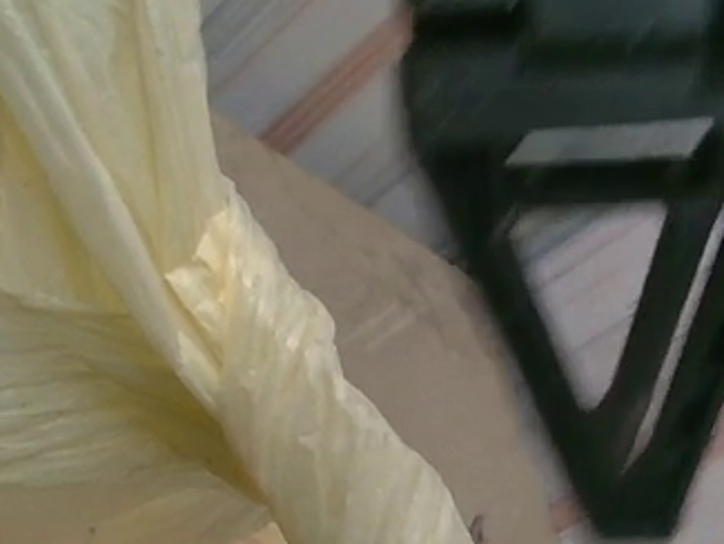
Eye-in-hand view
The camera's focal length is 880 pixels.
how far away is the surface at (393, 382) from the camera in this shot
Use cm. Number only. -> 64.5
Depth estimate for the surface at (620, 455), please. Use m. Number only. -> 0.156
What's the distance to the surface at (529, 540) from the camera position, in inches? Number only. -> 26.0
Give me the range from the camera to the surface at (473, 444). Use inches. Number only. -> 26.7
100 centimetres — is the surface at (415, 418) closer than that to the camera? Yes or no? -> yes
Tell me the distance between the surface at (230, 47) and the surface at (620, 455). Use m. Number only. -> 0.629
